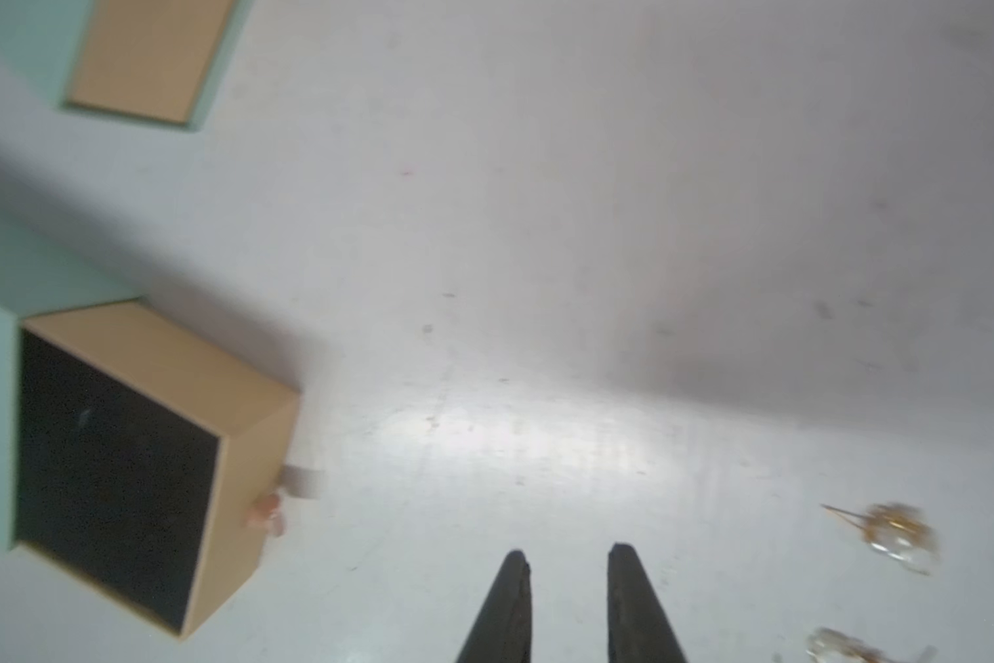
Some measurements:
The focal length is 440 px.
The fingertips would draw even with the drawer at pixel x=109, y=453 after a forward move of 5 cm.
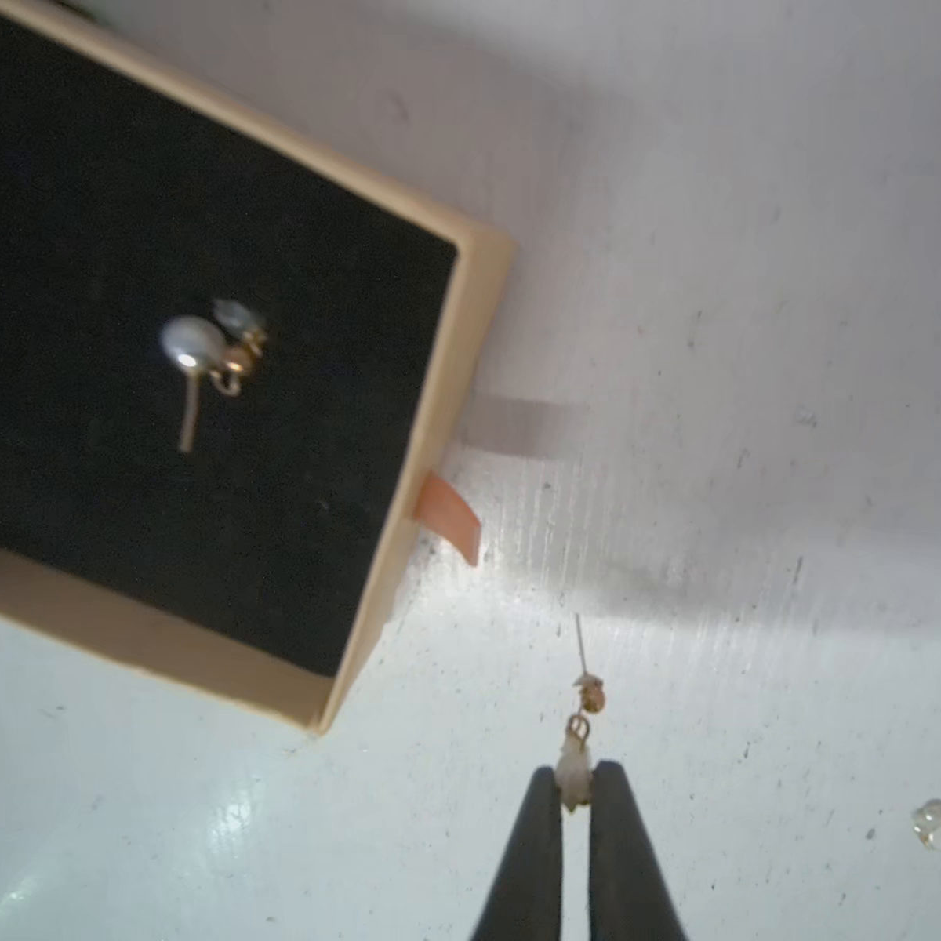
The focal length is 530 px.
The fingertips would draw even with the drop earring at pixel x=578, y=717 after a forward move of 3 cm.
